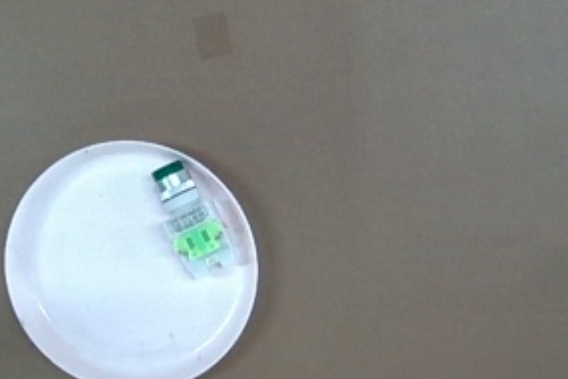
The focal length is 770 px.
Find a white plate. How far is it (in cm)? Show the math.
Position in the image: (106, 300)
Endpoints: (4, 266), (257, 266)
Size in pixels = 257 − 4 = 253 px
Actual size ≈ 18.6 cm
Distance from the camera = focal length × actual size ÷ size in pixels = 770 × 18.6 ÷ 253 = 56.6 cm
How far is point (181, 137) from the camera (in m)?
0.56
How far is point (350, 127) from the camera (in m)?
0.56
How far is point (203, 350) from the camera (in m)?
0.57
